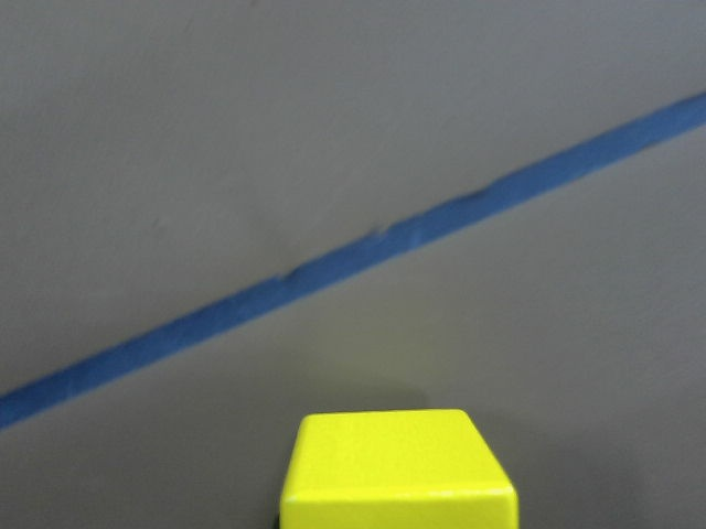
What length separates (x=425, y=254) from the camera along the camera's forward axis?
0.522 ft

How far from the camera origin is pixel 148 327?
158 millimetres

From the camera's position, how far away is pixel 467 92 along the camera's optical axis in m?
0.156

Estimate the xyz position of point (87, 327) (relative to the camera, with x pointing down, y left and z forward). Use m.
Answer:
(0.019, 0.082, 0.158)

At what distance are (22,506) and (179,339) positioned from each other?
0.074 metres

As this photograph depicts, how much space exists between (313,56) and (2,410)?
0.146 metres

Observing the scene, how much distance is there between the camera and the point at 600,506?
16.6 centimetres

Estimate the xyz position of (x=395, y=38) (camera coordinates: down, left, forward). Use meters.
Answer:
(-0.069, -0.013, 0.154)

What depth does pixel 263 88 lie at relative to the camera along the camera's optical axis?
0.507 feet

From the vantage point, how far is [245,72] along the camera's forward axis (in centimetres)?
15.4

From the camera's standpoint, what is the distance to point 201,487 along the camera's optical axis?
161mm

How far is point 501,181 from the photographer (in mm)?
158

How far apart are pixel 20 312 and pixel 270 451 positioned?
8.8 cm

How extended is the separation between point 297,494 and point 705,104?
0.539 ft

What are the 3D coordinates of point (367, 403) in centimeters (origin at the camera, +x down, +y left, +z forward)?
(4.3, -0.5, 16.2)

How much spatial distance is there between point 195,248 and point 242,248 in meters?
0.014

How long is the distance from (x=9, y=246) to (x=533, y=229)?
0.527ft

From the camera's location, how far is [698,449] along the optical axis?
166 millimetres
